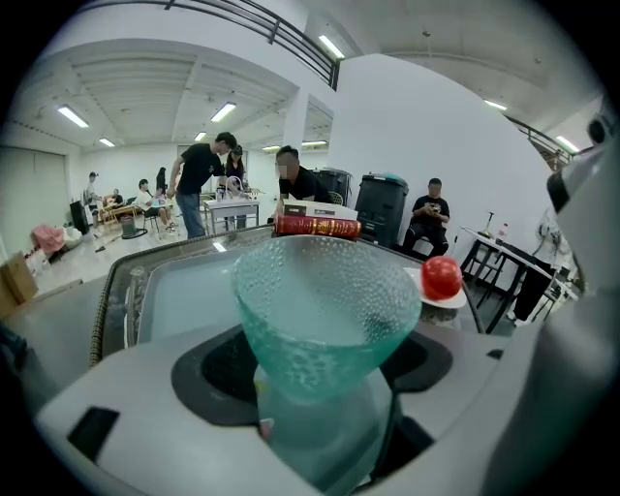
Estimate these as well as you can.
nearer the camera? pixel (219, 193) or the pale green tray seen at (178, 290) The pale green tray seen at (178, 290).
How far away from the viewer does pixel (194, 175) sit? Roughly 1.3 meters.
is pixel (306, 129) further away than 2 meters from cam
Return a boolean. True
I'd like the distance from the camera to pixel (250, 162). Roughly 5.0 meters.
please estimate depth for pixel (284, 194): Roughly 1.5 meters.
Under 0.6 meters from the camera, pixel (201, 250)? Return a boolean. True
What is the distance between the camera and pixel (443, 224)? Roughly 1.7 meters.
